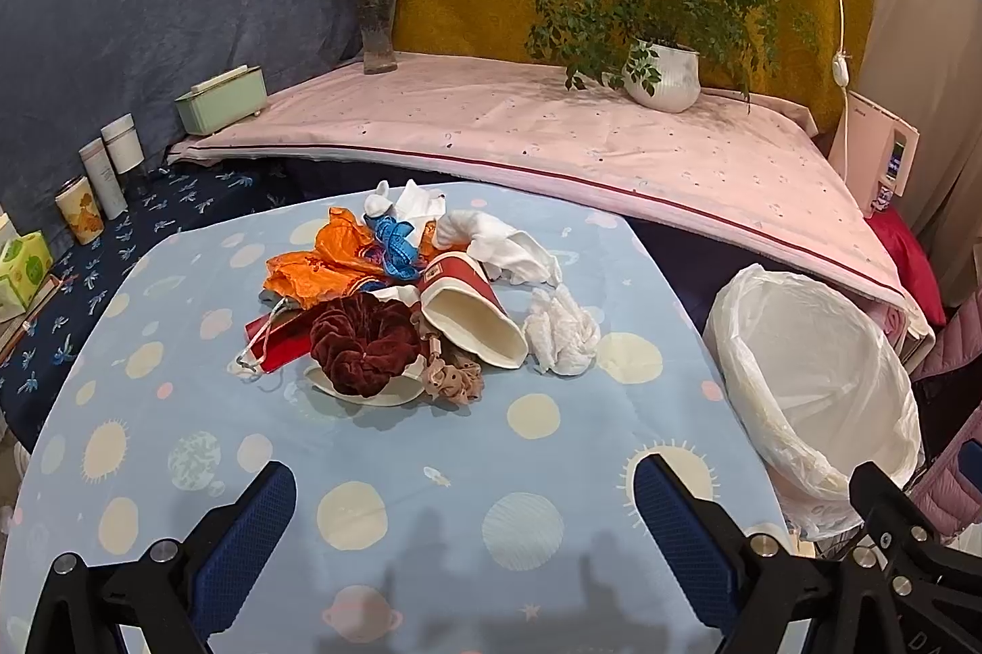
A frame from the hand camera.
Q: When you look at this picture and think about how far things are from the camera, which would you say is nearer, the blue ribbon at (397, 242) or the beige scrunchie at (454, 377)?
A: the beige scrunchie
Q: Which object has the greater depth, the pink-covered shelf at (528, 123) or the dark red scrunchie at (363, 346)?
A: the pink-covered shelf
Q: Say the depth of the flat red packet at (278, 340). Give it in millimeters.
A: 308 mm
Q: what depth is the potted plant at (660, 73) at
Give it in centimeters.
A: 58.8 cm
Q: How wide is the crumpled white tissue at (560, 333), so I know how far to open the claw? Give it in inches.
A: 2.0 in
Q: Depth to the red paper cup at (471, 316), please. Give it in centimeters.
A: 27.0 cm
